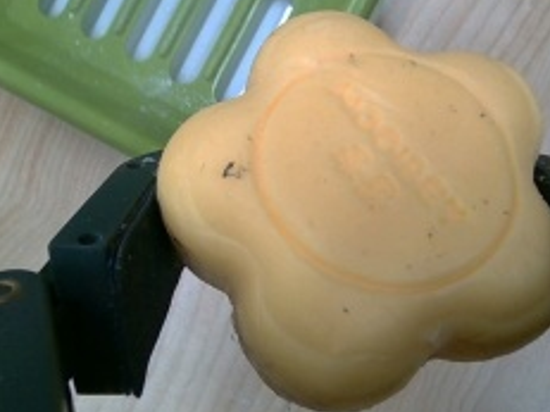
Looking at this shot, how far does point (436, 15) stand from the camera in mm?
165

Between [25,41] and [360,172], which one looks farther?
[25,41]

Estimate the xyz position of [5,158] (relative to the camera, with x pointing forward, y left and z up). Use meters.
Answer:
(0.185, 0.095, 0.017)

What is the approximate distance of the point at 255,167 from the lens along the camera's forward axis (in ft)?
0.21

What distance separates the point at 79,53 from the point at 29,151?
0.139 feet

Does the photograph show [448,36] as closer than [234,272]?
No

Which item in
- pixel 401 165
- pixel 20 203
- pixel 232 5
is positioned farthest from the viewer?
pixel 20 203

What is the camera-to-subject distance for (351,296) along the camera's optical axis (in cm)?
6.2

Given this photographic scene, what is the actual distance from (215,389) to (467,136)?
0.14m

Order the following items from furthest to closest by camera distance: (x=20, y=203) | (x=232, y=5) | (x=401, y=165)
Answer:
(x=20, y=203) → (x=232, y=5) → (x=401, y=165)

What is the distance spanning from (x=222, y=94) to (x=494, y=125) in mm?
106

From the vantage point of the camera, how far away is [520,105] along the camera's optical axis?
0.227 ft

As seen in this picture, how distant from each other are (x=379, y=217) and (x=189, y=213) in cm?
2.5

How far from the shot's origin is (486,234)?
0.06 metres

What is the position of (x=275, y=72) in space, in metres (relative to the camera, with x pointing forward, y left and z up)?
(0.069, 0.000, 0.018)

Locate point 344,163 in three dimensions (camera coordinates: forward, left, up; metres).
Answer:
(0.064, -0.009, 0.005)

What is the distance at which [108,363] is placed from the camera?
72 mm

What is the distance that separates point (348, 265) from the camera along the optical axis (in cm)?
6.2

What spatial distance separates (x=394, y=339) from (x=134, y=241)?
0.04 meters

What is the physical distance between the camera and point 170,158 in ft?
0.24

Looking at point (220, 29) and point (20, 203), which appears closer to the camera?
point (220, 29)

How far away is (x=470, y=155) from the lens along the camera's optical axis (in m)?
0.06

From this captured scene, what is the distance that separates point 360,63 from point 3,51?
12.8cm
